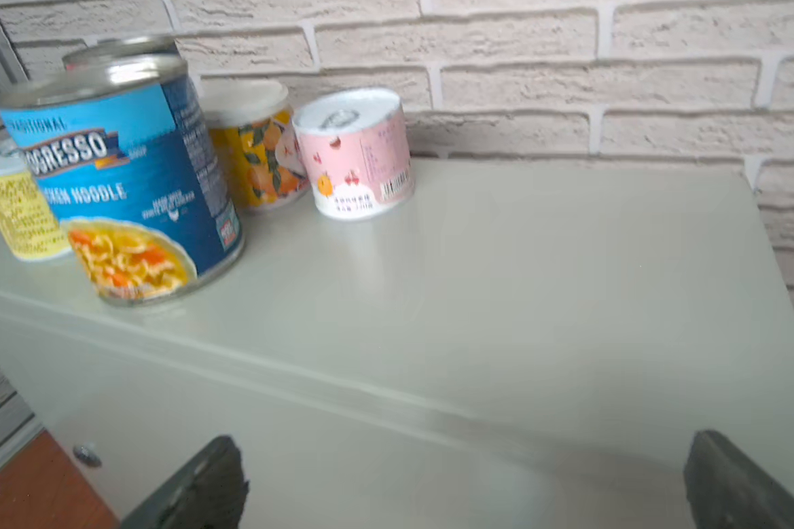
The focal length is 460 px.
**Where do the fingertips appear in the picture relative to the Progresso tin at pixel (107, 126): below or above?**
below

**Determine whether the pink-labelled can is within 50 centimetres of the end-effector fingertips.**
yes

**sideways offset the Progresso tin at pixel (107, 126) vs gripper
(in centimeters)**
16.6 left

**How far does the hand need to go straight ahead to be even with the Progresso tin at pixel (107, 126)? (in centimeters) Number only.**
14.8

